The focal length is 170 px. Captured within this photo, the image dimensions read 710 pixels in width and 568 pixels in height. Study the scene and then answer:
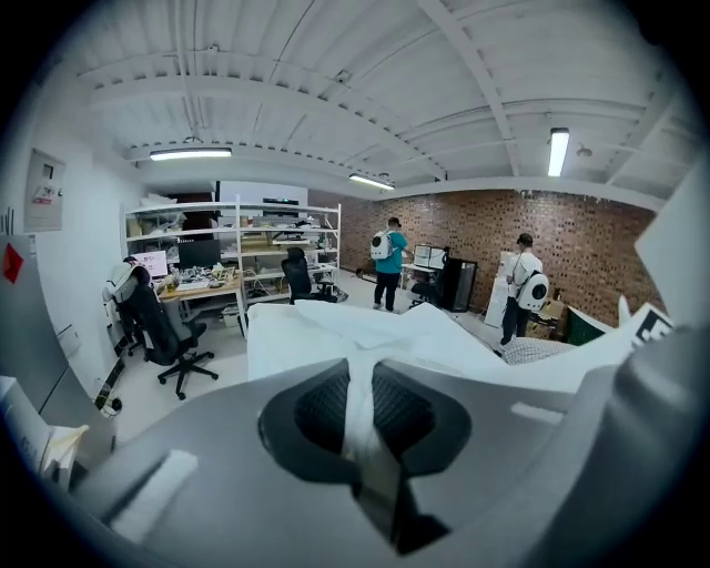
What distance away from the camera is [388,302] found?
8.525 feet

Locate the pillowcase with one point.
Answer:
[334,334]

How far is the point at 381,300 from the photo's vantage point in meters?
2.734
